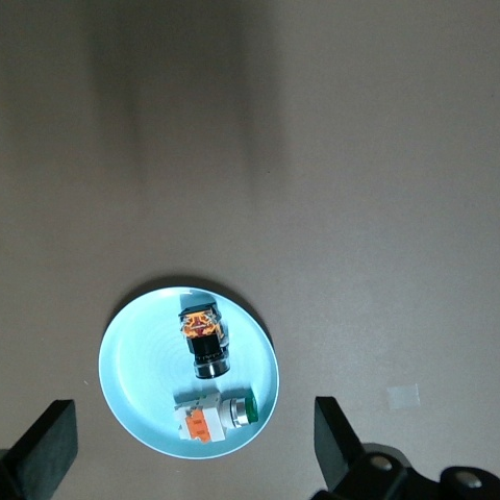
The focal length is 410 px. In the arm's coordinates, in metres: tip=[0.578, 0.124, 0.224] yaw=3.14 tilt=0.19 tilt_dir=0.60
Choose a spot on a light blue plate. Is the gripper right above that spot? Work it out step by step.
Light blue plate: at (147, 369)
Going straight down, the gripper lands at: (250, 272)
Offset right in the picture ≈ -0.109 m
Offset up in the picture ≈ -0.105 m
Picture right, in the arm's axes = (cos(yaw), sin(yaw)) = (cos(3.14), sin(3.14)) = (-1.000, 0.002)
Picture up, in the arm's axes = (-sin(yaw), cos(yaw)) = (-0.002, -1.000)
Move = offset right × picture right + offset up × picture up = -0.109 × (-1.000, 0.002) + (-0.105) × (-0.002, -1.000) = (0.109, 0.105) m
Target = tip + move = (0.578, 0.124) + (0.109, 0.105) = (0.687, 0.229) m
Length of the move = √(0.109² + 0.105²) = 0.151 m
Lined up (within 0.02 m)? 0.151 ≥ 0.02, so no
